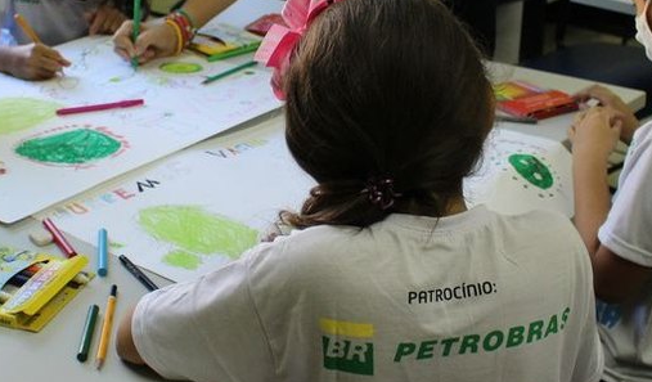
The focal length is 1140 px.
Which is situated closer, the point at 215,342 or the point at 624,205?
the point at 215,342

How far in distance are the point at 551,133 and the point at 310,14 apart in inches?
19.4

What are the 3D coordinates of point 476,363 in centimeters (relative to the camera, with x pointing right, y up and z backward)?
(14, -16, -110)

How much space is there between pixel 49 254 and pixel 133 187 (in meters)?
0.20

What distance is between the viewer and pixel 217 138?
1738 mm

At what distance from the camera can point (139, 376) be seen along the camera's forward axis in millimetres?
1166

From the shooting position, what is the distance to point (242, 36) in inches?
86.5

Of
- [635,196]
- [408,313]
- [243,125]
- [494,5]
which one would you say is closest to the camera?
[408,313]

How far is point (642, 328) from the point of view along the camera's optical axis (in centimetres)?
156

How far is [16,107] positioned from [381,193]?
94cm

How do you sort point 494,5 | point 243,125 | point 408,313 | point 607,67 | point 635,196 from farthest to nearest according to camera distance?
1. point 607,67
2. point 494,5
3. point 243,125
4. point 635,196
5. point 408,313

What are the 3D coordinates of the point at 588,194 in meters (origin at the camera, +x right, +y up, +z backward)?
(0.36, 0.00, -1.56)

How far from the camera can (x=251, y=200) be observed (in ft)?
5.00

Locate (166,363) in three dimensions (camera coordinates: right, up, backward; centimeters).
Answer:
(-16, -17, -113)

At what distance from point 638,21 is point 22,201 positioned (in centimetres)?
88

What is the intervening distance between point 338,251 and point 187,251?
38cm

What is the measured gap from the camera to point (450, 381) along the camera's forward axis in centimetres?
110

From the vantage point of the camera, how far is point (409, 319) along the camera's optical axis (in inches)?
41.7

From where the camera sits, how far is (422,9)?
1.08 meters

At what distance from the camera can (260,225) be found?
4.79 feet

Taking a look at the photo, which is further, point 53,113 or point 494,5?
point 494,5

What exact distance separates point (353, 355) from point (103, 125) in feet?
2.70
